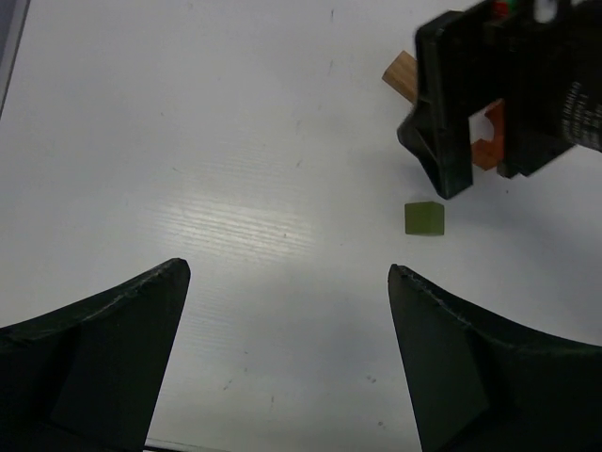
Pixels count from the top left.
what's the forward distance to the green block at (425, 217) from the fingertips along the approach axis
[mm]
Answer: 144 millimetres
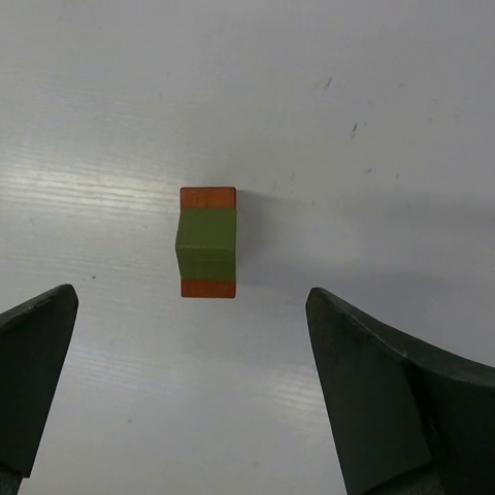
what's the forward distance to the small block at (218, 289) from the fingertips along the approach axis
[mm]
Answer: 41 millimetres
